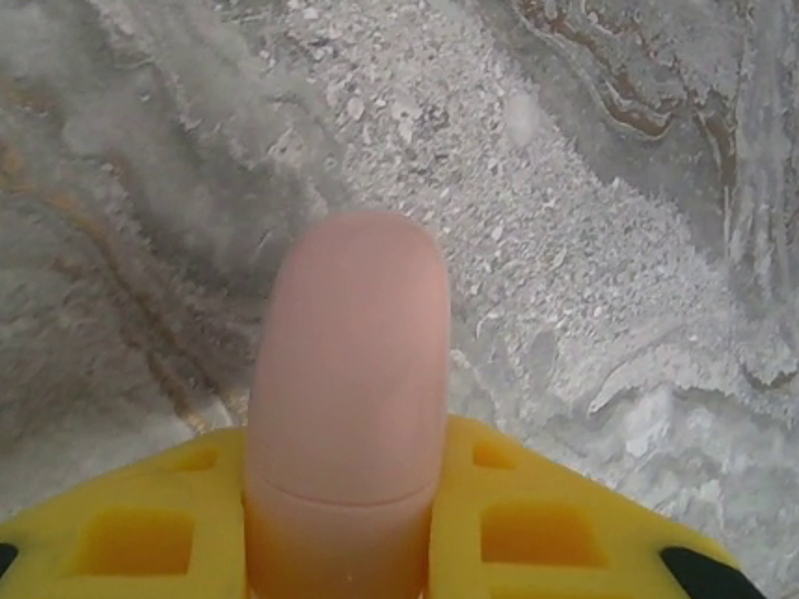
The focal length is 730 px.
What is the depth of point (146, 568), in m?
0.070
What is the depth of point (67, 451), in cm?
10.4
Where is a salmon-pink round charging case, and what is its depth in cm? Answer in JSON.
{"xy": [349, 345], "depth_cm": 7.3}
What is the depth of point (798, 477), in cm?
24.8
